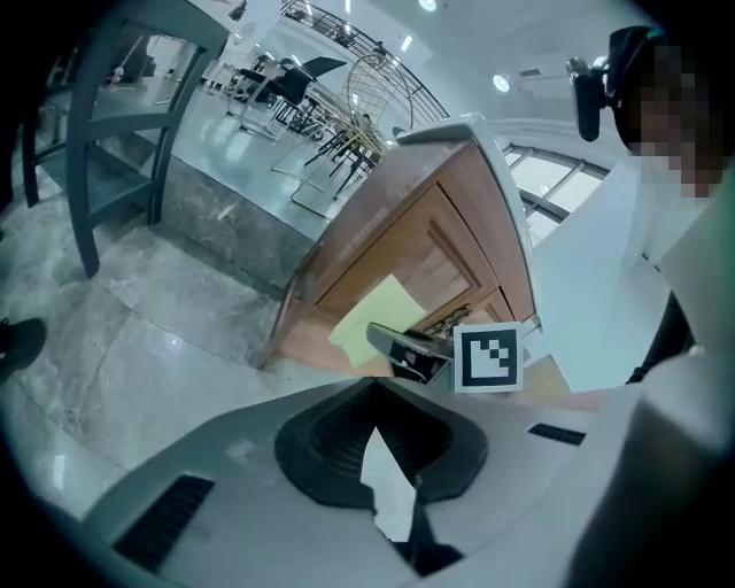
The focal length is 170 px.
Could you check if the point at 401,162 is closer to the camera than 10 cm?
Nope
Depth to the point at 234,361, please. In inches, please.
Approximately 17.7 in
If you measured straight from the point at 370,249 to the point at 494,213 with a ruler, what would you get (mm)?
Approximately 199 mm
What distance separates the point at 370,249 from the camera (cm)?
Approximately 24.7 cm
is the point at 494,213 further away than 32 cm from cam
Nope
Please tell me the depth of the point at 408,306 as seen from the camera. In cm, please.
Approximately 22.8 cm
